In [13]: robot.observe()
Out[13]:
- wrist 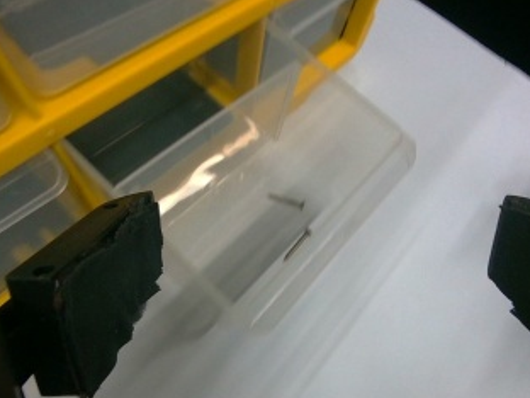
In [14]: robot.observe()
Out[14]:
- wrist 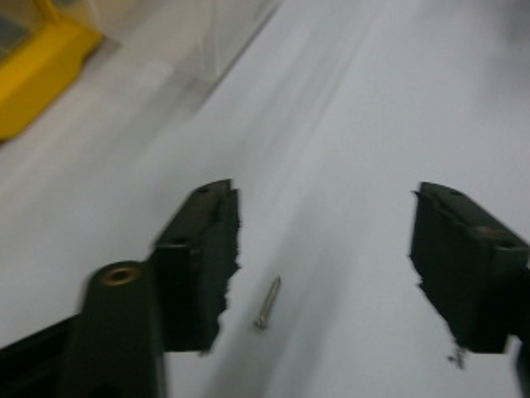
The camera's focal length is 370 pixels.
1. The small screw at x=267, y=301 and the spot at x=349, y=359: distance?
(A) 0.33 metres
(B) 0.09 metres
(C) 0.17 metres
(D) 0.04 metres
(D) 0.04 metres
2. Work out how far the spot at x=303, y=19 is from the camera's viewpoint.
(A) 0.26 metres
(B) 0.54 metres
(A) 0.26 metres
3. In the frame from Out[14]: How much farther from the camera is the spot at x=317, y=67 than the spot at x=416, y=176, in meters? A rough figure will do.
0.03 metres.
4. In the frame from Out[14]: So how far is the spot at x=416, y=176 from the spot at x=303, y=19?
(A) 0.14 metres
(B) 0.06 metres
(A) 0.14 metres
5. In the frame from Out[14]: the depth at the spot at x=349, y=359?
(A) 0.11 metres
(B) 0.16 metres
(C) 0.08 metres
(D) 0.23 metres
(B) 0.16 metres
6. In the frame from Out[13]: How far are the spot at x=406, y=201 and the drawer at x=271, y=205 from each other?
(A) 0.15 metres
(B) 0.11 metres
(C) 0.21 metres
(B) 0.11 metres
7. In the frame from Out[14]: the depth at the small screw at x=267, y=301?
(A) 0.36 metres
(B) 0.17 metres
(B) 0.17 metres
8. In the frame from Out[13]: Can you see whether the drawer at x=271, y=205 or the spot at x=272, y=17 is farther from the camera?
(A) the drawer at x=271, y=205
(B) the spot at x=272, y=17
(A) the drawer at x=271, y=205
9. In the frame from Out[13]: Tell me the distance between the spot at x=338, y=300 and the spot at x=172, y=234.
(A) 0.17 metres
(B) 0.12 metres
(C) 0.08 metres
(B) 0.12 metres
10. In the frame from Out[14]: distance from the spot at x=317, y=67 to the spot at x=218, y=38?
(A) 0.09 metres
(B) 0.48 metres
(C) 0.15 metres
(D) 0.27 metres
(A) 0.09 metres
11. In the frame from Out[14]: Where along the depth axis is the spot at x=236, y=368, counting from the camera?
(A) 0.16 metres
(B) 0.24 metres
(A) 0.16 metres
